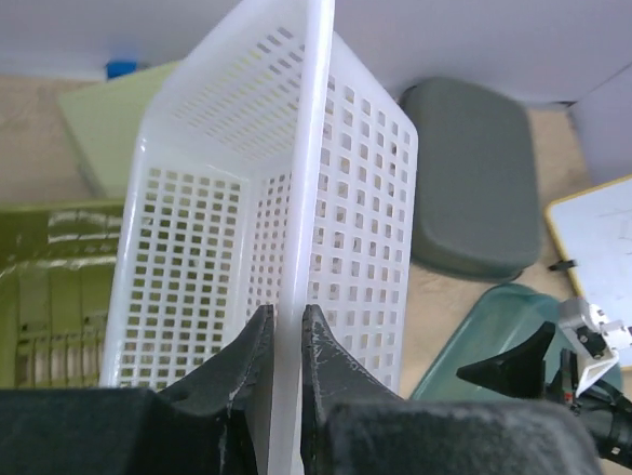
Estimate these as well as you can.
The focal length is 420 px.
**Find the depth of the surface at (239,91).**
The depth is 24 centimeters.

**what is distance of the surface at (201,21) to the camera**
Somewhere near 57 centimeters.

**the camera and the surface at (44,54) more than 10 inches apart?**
yes

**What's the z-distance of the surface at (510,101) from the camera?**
It's 75 centimeters away.

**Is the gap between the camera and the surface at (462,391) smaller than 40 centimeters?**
no

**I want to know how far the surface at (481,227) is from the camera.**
It's roughly 64 centimeters from the lens.

